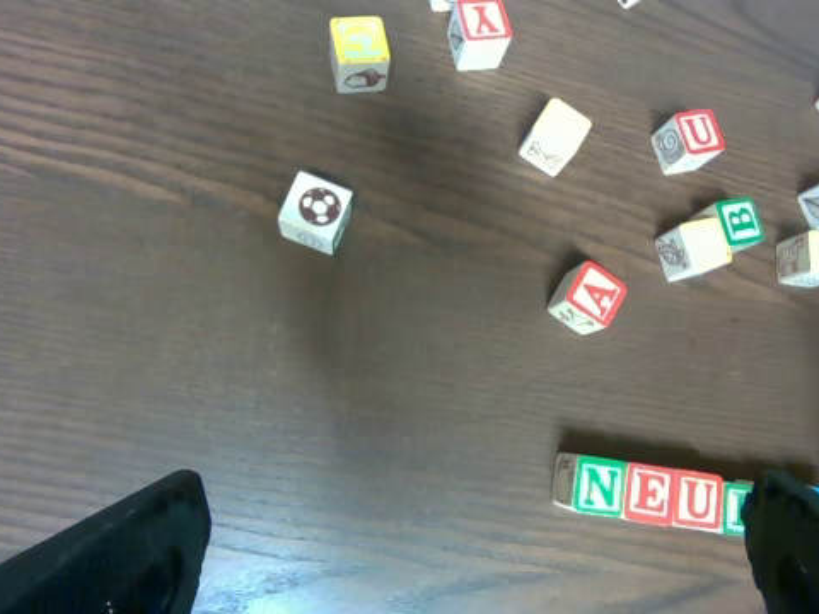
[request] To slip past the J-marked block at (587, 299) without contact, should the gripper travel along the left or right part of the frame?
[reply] left
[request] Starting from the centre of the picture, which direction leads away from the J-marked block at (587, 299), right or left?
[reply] left
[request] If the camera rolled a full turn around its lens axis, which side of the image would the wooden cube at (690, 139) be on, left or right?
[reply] right
